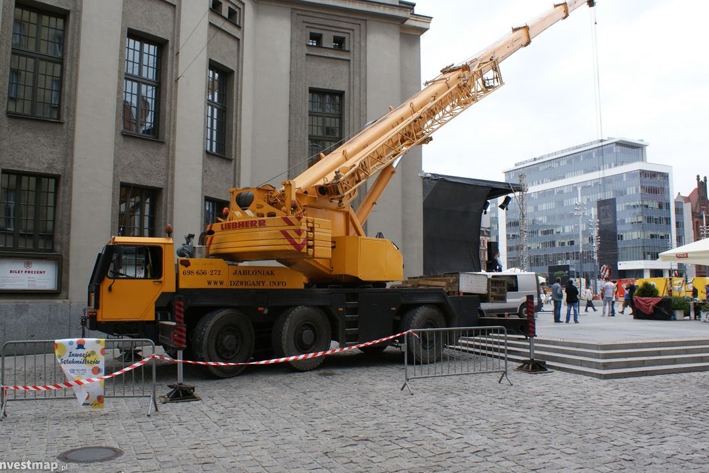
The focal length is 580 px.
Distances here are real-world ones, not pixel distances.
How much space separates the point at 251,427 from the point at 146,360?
2.10m

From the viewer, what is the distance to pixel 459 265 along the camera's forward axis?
1001 inches

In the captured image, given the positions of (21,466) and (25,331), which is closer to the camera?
(21,466)

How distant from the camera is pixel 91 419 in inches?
293

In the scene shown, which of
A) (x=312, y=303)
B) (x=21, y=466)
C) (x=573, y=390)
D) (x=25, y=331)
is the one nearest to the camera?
(x=21, y=466)

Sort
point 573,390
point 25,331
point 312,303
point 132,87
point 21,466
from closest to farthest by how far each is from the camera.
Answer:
point 21,466
point 573,390
point 312,303
point 25,331
point 132,87

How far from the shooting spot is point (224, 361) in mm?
10557

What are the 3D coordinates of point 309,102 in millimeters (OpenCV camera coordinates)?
(-1734, -5114, 22076)

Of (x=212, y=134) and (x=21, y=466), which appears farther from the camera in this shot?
(x=212, y=134)

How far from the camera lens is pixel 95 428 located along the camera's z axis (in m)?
7.01

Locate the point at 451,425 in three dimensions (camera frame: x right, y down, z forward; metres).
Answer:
(1.22, 2.35, 7.31)

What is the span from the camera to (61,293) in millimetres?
14770

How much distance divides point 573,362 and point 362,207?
5.90 m

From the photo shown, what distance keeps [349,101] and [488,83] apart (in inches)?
292

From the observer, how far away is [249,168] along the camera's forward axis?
67.0 ft

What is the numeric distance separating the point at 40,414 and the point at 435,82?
39.2ft

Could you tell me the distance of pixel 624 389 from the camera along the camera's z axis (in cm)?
983

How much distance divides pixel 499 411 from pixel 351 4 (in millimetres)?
18154

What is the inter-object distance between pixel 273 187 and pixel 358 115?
454 inches

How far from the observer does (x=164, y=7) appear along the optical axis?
17.5m

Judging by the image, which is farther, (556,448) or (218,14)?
(218,14)

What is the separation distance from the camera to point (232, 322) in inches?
421

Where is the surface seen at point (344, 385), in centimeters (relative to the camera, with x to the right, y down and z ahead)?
(-17, 258, 1009)
